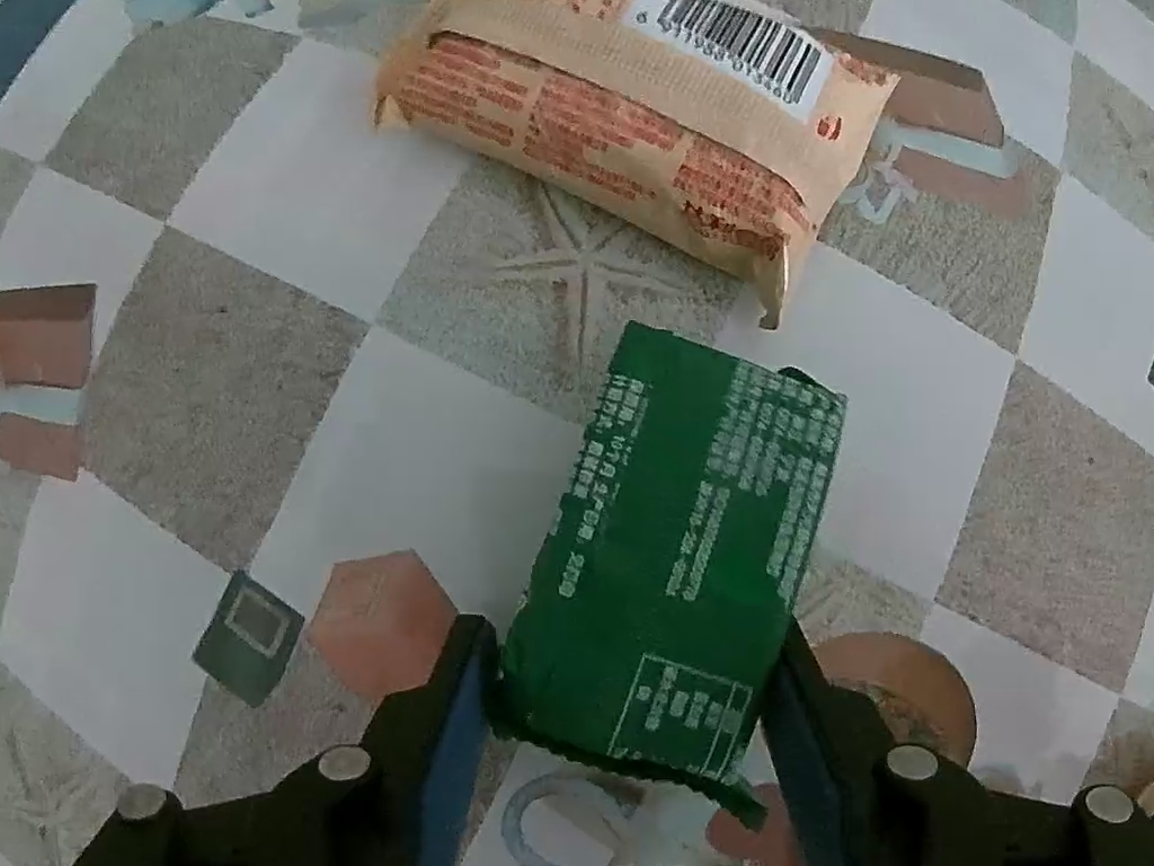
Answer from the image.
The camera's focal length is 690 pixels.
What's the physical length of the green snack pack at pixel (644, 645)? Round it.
About 7 cm.
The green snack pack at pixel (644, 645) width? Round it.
About 4 cm.
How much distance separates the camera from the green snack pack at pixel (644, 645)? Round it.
About 11 cm.
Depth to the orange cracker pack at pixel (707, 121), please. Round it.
About 12 cm.
